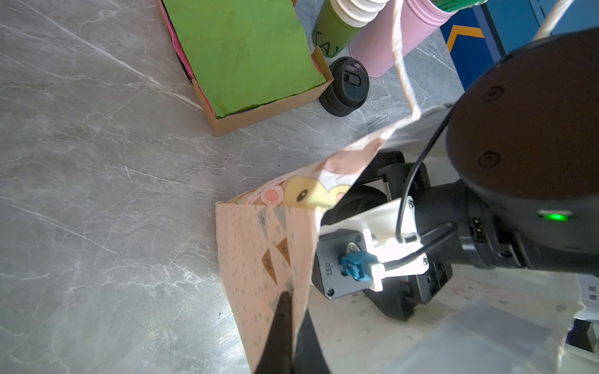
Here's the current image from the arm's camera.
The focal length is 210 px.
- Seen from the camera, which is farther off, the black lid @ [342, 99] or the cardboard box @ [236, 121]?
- That would be the black lid.
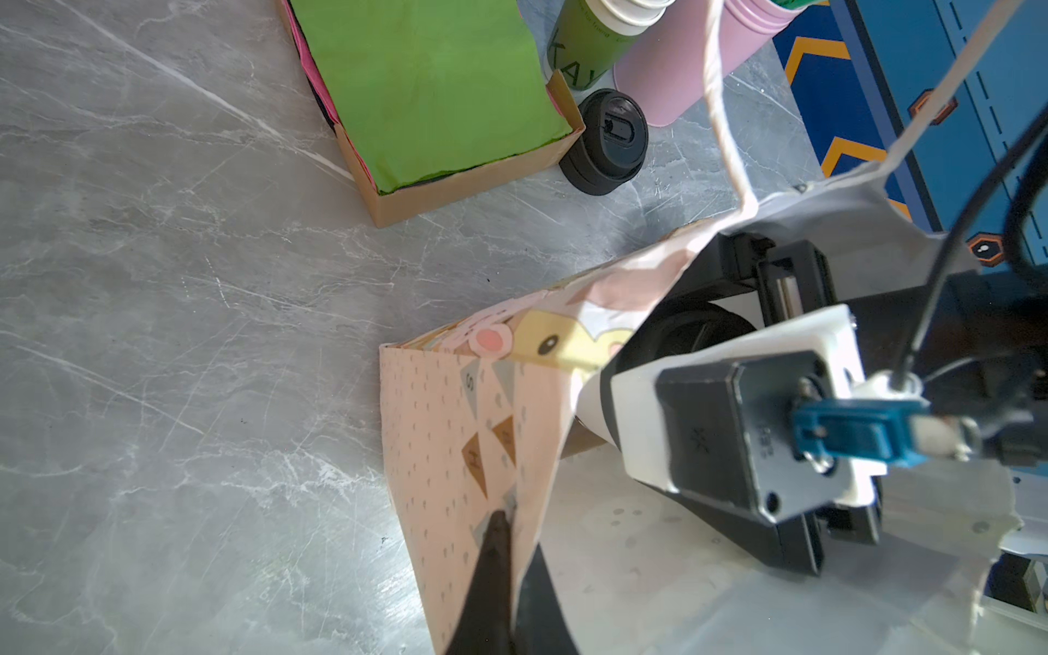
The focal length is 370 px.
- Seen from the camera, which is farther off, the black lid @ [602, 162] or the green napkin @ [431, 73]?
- That would be the black lid.
